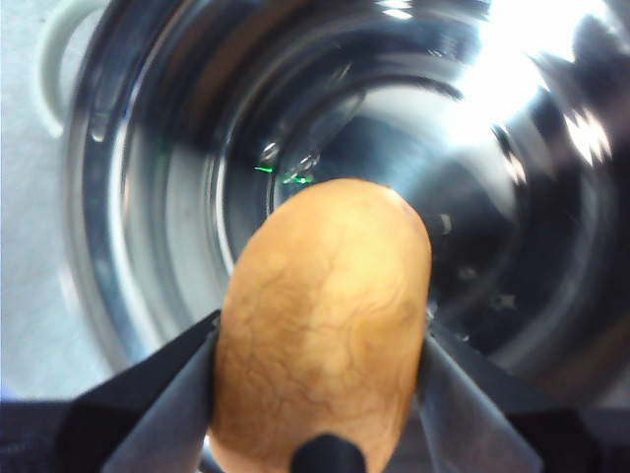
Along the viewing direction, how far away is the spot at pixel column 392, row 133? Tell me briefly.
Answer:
Somewhere near 9.3 inches.
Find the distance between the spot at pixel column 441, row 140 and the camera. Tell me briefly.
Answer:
Roughly 9.1 inches.
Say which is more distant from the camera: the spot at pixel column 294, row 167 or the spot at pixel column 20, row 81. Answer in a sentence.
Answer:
The spot at pixel column 20, row 81 is further away.
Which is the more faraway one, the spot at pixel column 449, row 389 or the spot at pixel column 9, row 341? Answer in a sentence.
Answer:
I think the spot at pixel column 9, row 341.
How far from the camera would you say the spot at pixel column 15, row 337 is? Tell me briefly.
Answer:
Maybe 13.6 inches.
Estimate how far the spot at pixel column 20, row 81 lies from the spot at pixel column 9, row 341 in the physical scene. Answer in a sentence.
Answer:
It comes to 8.0 inches.
